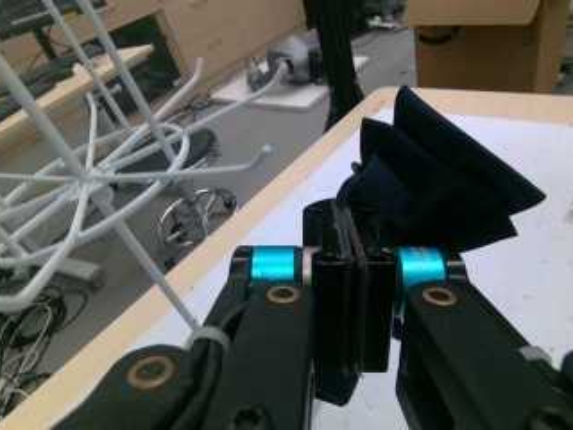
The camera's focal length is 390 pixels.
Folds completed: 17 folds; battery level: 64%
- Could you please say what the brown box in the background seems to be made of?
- The brown box seems to be made of cardboard.
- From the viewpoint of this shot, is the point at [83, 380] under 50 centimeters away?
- Yes.
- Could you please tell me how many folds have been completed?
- 17 folds
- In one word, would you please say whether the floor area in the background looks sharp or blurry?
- Blurry
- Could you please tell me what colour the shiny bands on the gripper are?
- The shiny bands on the gripper are bright blue.
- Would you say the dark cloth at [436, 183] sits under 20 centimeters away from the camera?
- Yes.
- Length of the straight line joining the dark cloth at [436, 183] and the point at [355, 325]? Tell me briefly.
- Straight-line distance, the dark cloth at [436, 183] to the point at [355, 325]: 6 centimeters.
